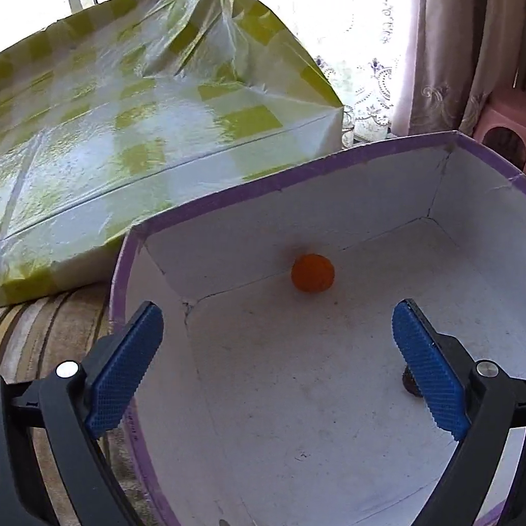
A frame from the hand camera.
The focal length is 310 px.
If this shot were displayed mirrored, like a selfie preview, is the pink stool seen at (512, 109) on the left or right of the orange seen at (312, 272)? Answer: Left
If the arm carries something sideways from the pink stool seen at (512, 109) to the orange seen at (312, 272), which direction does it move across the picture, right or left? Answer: Left
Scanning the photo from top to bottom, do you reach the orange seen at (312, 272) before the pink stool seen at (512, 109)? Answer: No
